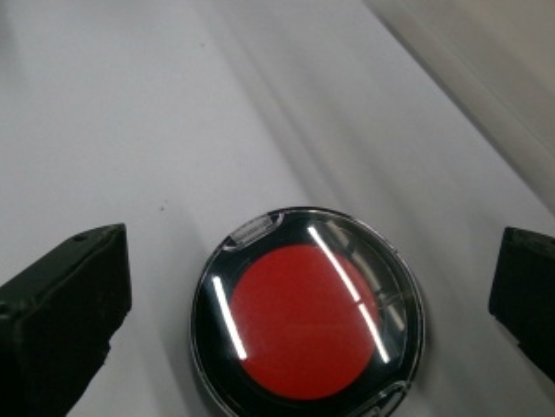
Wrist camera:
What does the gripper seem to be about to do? Pick up the round object
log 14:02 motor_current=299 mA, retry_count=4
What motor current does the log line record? 299 mA
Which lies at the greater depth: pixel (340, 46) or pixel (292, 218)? Pixel (340, 46).
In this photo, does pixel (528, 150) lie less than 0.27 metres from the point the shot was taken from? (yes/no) Yes.
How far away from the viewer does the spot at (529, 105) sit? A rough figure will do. 0.13 metres.
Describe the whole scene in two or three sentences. A round black case with a clear, shiny lid and a red center sits on a plain pale surface. Two dark gripper fingers reach in from the left and right edges of the photo. Bright streaks of light reflect off the lid.
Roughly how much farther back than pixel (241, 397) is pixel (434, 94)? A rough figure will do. 0.04 metres.
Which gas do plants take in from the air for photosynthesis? Carbon dioxide
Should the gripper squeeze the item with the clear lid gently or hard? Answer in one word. Gently
